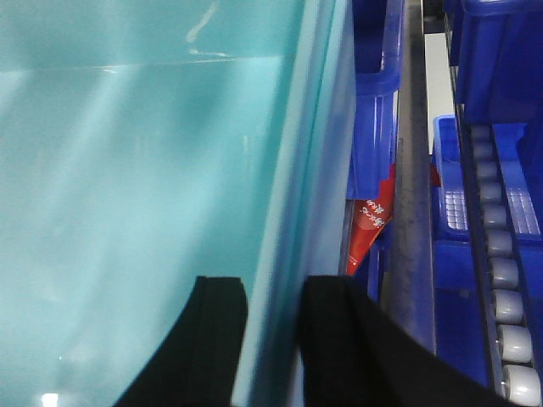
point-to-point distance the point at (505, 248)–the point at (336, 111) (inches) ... 12.9
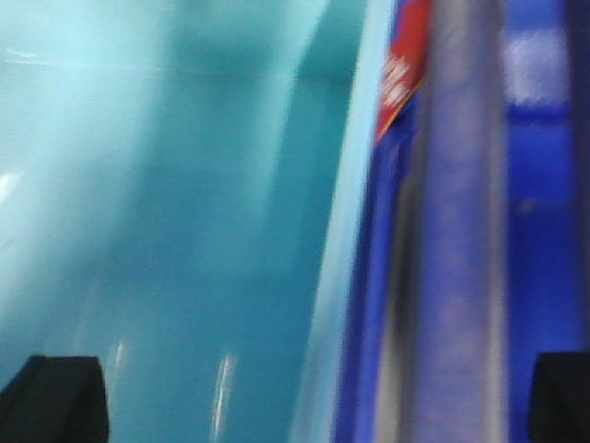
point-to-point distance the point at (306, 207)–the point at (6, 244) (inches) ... 5.1
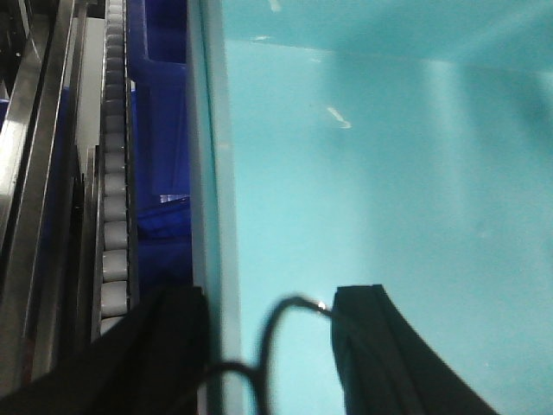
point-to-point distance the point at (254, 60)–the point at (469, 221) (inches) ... 6.0
